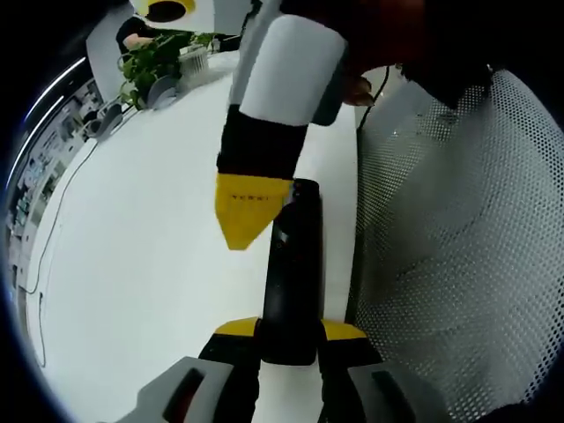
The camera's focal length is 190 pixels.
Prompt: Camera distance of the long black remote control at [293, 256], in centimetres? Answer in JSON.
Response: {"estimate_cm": 12.2}

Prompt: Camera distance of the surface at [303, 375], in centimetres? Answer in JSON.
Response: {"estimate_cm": 10.2}

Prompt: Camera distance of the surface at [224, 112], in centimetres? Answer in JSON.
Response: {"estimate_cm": 26.6}

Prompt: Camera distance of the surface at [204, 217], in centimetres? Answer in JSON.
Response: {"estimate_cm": 16.5}

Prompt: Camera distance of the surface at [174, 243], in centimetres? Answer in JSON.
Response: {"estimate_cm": 15.2}

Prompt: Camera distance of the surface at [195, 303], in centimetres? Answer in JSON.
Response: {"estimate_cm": 12.7}

